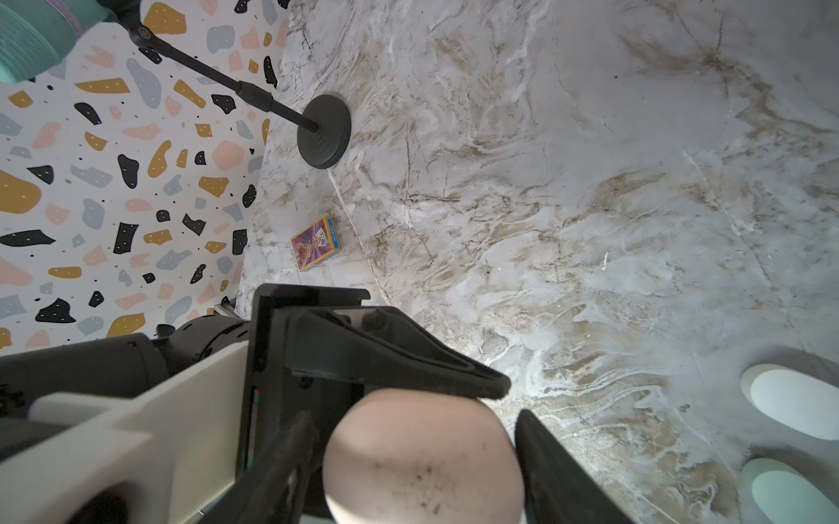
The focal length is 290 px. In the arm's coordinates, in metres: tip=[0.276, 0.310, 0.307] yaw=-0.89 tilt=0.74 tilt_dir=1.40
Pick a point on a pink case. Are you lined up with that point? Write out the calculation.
Pink case: pixel (422, 463)
Spot straight below the gripper: (410, 426)
Gap right in the picture: about 0.012 m
Gap up in the picture: about -0.001 m
Picture right, in the arm's axes = (cos(yaw), sin(yaw)) = (cos(-0.89), sin(-0.89)) = (0.629, -0.777)
Picture up, in the arm's axes = (-sin(yaw), cos(yaw)) = (0.777, 0.629)
Move = gap right * picture right + gap up * picture up = 0.012 * (0.629, -0.777) + (-0.001) * (0.777, 0.629) = (0.007, -0.010) m
Target = tip + move = (0.276, 0.310) + (0.007, -0.010) = (0.283, 0.300) m
Length of the move = sqrt(0.007^2 + (-0.010)^2) = 0.012 m
Lined up (within 0.02 m)? 0.012 < 0.02, so yes
